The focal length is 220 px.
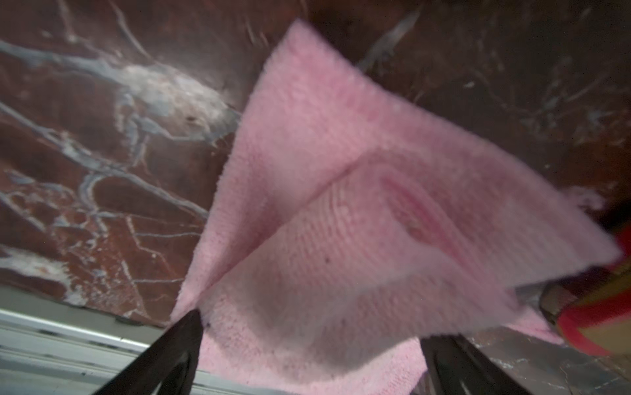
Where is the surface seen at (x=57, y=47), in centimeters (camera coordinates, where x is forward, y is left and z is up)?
(5.9, 6.8, 3.7)

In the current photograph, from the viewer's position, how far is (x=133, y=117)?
0.07 m

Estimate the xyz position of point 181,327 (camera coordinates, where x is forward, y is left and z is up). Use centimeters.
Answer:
(7.8, 4.6, -4.4)

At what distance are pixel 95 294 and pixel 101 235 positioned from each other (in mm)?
43

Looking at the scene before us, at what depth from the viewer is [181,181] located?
82mm

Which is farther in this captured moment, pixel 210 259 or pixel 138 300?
pixel 138 300

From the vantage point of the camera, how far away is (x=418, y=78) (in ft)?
0.22

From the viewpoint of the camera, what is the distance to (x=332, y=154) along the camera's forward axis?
2.69 inches

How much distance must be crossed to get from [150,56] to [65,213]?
72 millimetres

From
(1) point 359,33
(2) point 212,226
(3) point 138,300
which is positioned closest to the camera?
(1) point 359,33

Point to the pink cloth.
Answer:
(341, 205)

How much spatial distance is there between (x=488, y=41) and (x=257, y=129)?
0.07 m

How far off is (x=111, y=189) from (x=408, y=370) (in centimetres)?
18.0

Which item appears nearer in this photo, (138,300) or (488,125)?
(488,125)

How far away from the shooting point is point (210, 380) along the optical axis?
16.8 cm

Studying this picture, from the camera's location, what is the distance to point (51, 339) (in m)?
0.13

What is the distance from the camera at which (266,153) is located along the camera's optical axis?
7.3 centimetres

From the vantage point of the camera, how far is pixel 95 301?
0.12 metres
